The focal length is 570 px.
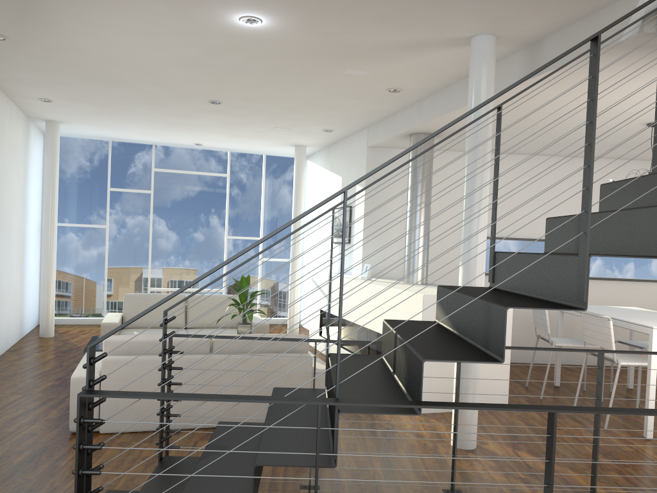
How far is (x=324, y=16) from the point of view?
3.10 m

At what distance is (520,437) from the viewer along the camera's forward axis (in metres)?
3.59

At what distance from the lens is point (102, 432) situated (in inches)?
131

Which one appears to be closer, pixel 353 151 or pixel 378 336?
pixel 378 336

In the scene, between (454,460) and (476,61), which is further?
(476,61)

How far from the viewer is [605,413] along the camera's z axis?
1659 millimetres

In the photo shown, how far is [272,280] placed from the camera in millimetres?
8197

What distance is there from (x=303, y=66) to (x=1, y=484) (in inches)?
120

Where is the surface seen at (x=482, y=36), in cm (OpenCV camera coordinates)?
(89, -129, 326)

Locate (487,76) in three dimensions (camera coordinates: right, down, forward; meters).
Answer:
(0.92, -1.06, 3.27)

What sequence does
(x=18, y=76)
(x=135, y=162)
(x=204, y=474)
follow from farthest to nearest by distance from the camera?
(x=135, y=162), (x=18, y=76), (x=204, y=474)

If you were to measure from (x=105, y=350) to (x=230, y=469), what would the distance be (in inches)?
65.3

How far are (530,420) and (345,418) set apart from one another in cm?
130

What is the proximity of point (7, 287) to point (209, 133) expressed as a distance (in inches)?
107

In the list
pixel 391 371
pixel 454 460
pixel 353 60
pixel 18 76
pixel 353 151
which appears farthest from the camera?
pixel 353 151

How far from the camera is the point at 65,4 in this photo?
10.1ft

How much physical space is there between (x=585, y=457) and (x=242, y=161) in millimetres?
5986

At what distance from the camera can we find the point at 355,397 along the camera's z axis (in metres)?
1.87

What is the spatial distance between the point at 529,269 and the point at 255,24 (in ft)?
6.92

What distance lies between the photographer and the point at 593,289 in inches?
238

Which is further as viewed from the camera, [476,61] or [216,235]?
[216,235]

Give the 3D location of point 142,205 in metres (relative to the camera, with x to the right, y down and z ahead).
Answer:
(-2.48, -0.74, 7.60)

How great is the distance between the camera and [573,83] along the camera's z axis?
3429mm
